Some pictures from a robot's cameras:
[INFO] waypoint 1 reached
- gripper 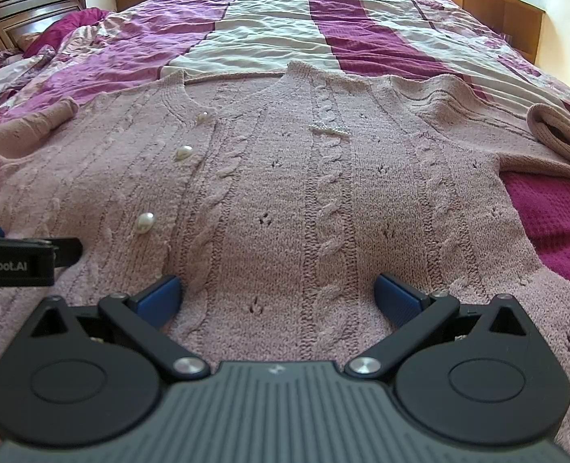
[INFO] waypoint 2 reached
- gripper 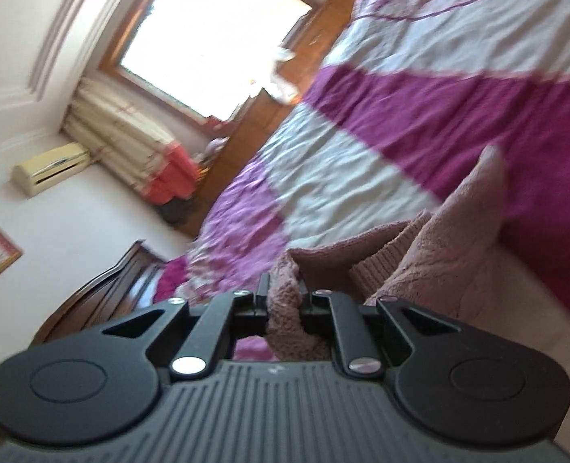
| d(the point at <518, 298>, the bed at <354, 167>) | 42.3 centimetres |
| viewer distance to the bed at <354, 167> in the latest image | 55.3 centimetres |
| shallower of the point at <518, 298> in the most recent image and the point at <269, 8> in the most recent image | the point at <518, 298> in the most recent image |
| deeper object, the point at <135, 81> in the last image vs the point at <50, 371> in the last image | the point at <135, 81> in the last image |
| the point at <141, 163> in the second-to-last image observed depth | 20.4 centimetres |
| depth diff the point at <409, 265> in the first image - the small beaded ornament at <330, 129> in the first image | -9.2 centimetres |
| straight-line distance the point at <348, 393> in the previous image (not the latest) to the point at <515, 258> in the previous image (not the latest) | 12.9 centimetres |
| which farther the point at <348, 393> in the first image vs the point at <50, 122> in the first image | the point at <50, 122> in the first image |
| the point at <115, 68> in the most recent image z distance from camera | 228.7 centimetres |
